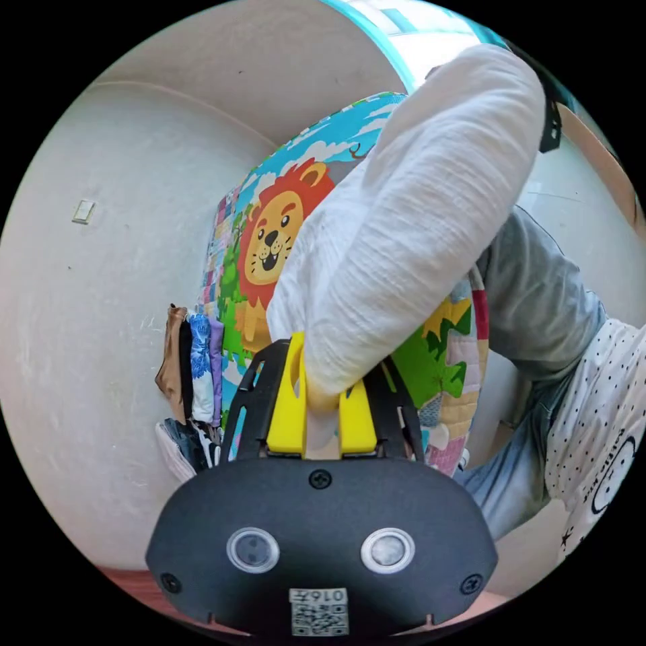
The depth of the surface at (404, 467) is 5 centimeters.
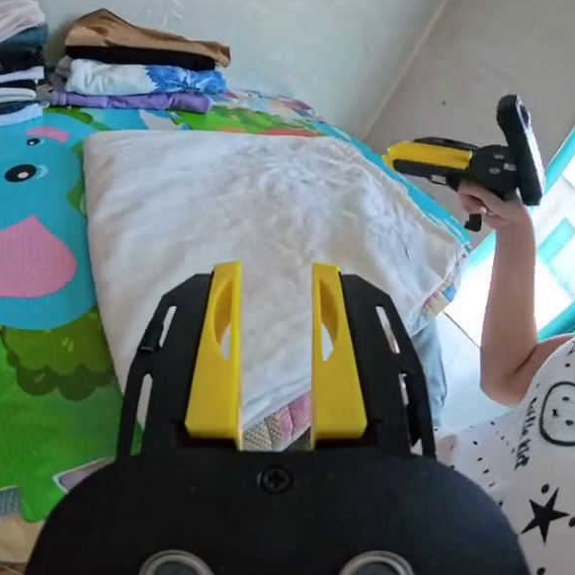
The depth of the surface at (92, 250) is 25 centimeters.
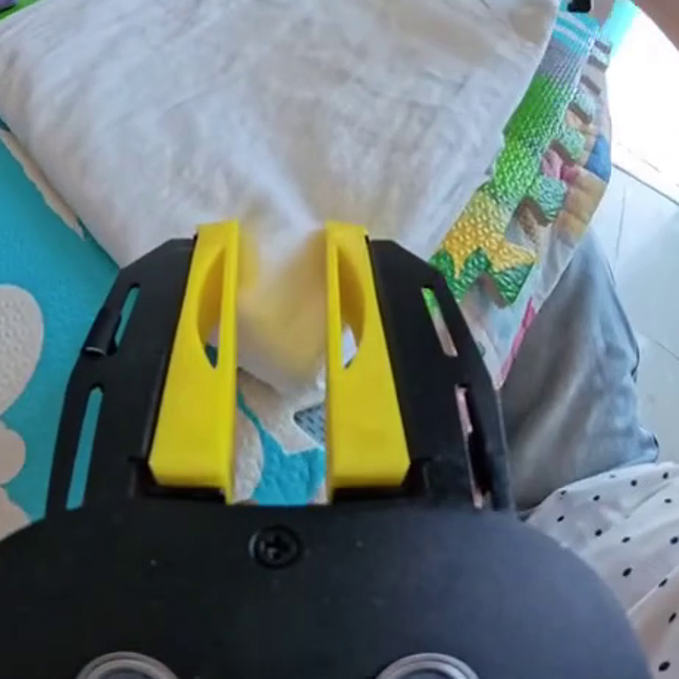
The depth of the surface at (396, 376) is 8 centimeters.
